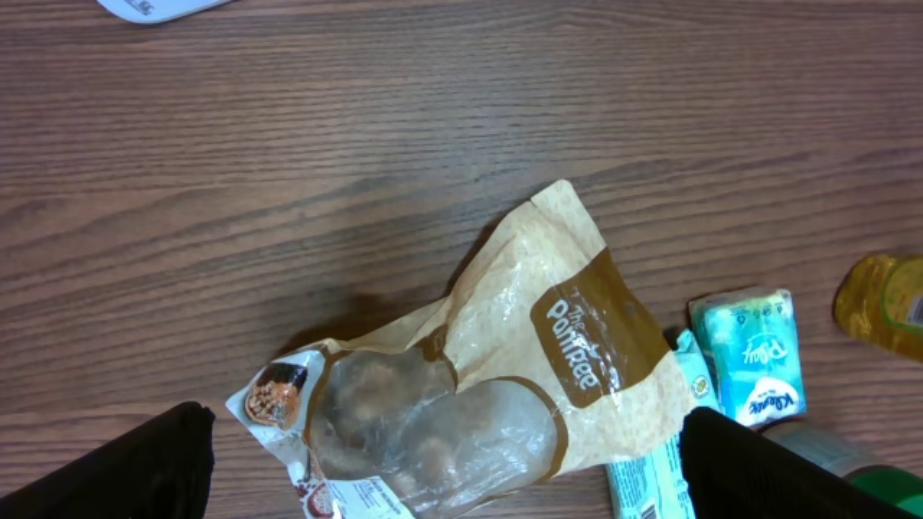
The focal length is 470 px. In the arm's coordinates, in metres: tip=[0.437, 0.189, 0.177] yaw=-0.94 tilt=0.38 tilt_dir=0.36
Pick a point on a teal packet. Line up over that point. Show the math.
Teal packet: at (649, 488)
Going straight down, the gripper lands at: (426, 296)
Gap right in the image ≈ 0.129 m
Gap up in the image ≈ -0.109 m
Image right, in the arm's axes = (cos(yaw), sin(yaw)) = (cos(-0.94), sin(-0.94)) = (0.590, -0.808)
Image up, in the arm's axes = (-sin(yaw), cos(yaw)) = (0.808, 0.590)
Move = gap right × image right + gap up × image up = 0.129 × (0.590, -0.808) + (-0.109) × (0.808, 0.590) = (-0.012, -0.169) m
Goal = tip + move = (0.437, 0.189) + (-0.012, -0.169) = (0.425, 0.020) m
Distance to move = √((-0.012)² + (-0.169)²) = 0.169 m
Lined up before moving (within 0.02 m)? 0.169 ≥ 0.02, so no
